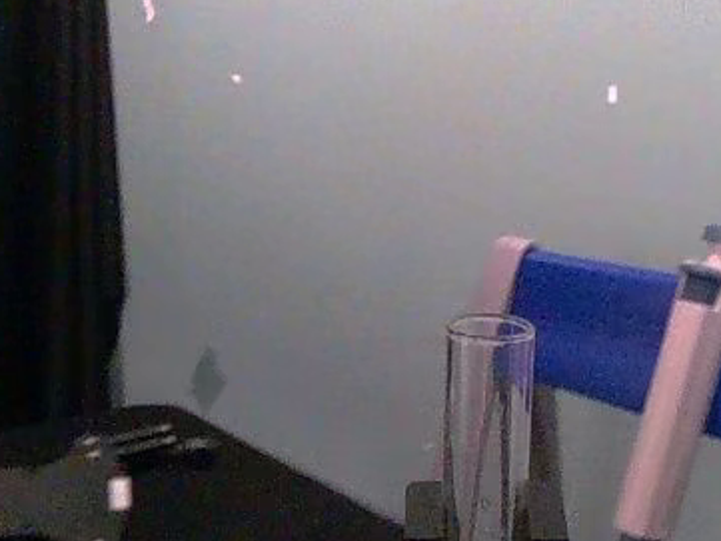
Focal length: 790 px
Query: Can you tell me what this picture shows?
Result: A clear, open-topped tube stands in front of a blue panel with pale pinkish supports, with a black surface and a dark hanging drape on the left and a plain grey background behind.
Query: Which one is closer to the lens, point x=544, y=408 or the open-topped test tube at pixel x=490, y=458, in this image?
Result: the open-topped test tube at pixel x=490, y=458
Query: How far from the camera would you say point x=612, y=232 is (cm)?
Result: 50.4 cm
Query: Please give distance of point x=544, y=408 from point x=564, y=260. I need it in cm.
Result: 10.3 cm
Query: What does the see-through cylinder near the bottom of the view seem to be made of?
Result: Clear glass or plastic
